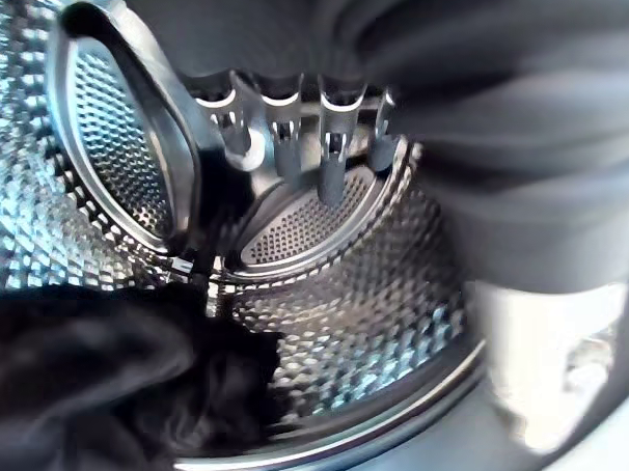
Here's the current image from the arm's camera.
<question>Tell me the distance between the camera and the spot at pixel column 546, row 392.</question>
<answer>The estimated depth of the spot at pixel column 546, row 392 from the camera is 91 mm.</answer>
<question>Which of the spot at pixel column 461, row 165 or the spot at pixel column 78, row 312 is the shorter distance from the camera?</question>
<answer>Looking at the spot at pixel column 461, row 165 and the spot at pixel column 78, row 312, what sits nearer the lens is the spot at pixel column 461, row 165.</answer>
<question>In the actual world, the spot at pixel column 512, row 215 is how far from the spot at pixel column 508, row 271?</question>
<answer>The distance of the spot at pixel column 512, row 215 from the spot at pixel column 508, row 271 is about 16 mm.</answer>
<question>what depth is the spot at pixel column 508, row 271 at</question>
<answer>The camera is separated from the spot at pixel column 508, row 271 by 74 mm.</answer>
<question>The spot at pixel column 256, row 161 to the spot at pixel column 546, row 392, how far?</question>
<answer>Measured in 3D, the distance from the spot at pixel column 256, row 161 to the spot at pixel column 546, row 392 is 132 mm.</answer>
